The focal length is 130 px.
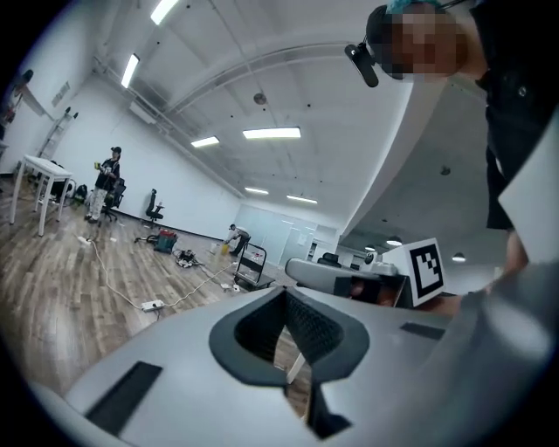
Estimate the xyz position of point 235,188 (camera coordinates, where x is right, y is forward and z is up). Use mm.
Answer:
(-2225, 6016, 1584)

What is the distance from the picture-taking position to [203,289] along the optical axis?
1644mm

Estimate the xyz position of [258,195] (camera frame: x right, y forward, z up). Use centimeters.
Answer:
(-118.5, 669.0, 135.1)

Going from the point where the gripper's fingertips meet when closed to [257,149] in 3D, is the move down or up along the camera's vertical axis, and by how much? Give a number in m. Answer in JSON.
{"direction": "up", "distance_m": 2.476}

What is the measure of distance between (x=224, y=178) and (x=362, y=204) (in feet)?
17.42

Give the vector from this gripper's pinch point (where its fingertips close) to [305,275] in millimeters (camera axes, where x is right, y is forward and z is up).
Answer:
(19, 32, -9)

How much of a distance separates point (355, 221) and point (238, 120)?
13.540 ft

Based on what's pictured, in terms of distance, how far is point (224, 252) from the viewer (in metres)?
4.22

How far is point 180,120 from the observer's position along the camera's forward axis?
9.497 ft

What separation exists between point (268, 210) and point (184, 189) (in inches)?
147.67

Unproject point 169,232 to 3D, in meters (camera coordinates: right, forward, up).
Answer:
(-2.338, 2.263, -0.243)

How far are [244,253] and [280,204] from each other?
410.0 cm

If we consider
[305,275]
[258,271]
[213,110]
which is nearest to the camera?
[305,275]

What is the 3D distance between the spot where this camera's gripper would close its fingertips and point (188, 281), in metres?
2.25

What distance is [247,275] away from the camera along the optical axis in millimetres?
2355

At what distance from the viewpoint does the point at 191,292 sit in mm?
1411

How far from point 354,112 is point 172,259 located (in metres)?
4.42

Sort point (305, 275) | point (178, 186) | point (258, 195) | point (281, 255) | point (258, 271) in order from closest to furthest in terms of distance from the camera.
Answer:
point (305, 275)
point (258, 271)
point (178, 186)
point (281, 255)
point (258, 195)

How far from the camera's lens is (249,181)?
22.082 ft

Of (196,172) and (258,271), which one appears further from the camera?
(196,172)

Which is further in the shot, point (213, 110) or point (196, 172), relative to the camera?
point (196, 172)

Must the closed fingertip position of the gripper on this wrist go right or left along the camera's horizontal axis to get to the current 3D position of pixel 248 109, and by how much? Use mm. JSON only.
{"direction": "left", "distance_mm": 809}

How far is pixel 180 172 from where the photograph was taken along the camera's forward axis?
3981 mm

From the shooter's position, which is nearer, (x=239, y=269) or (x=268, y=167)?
(x=239, y=269)

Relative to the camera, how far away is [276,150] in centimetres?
388.1

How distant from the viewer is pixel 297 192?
6237mm

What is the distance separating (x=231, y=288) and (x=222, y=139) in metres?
4.62
